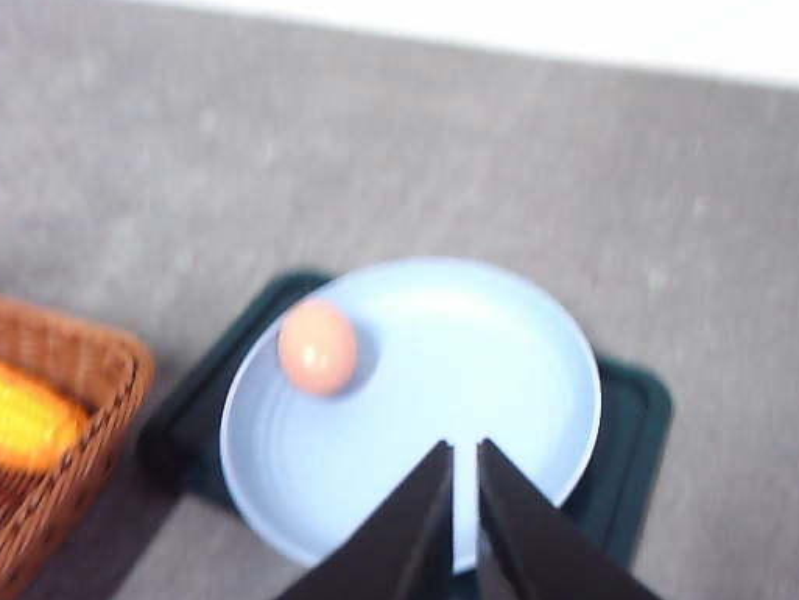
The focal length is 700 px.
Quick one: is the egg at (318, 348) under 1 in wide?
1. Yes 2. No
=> 2
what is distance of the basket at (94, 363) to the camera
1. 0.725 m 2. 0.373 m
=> 2
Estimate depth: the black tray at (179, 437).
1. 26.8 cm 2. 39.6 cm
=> 2
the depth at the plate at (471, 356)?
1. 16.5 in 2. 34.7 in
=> 1
